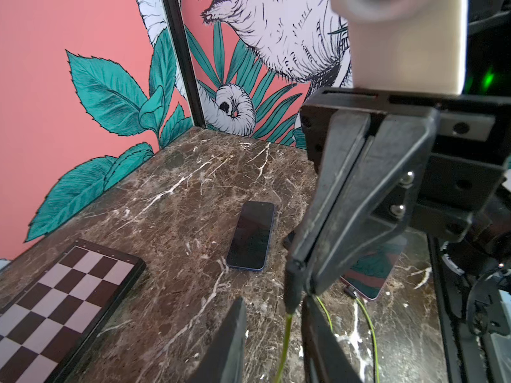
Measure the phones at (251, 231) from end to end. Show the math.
Physical size ≈ 14.5 cm
Edges: (244, 270), (257, 201)
Size in the image = √((257 − 244)² + (270 − 201)²) = 70 px
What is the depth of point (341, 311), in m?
0.33
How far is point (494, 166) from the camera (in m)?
0.10
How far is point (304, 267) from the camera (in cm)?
8.6
